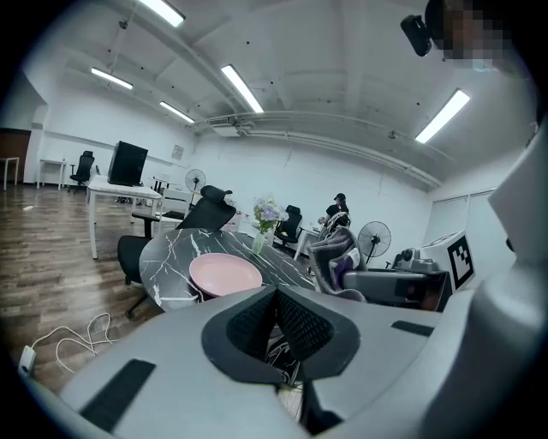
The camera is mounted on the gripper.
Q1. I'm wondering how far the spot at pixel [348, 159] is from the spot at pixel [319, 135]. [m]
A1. about 0.96 m

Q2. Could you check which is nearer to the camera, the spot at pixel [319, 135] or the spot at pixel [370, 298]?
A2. the spot at pixel [370, 298]

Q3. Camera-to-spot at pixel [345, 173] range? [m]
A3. about 2.84 m

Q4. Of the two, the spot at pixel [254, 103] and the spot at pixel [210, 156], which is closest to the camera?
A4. the spot at pixel [254, 103]

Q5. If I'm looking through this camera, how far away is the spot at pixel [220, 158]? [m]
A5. about 4.19 m

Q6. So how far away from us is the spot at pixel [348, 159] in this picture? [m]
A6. about 2.82 m

